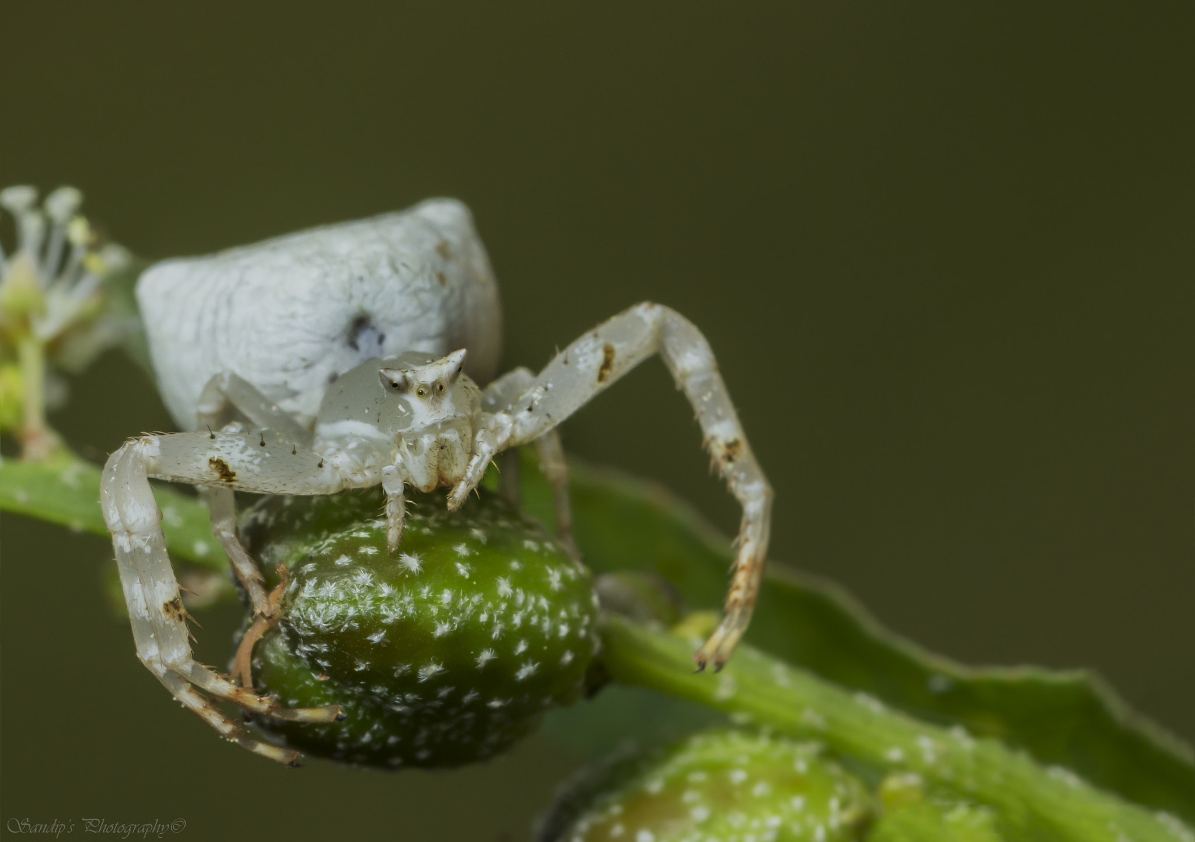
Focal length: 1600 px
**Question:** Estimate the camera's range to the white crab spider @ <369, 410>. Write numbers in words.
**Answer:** Three centimetres

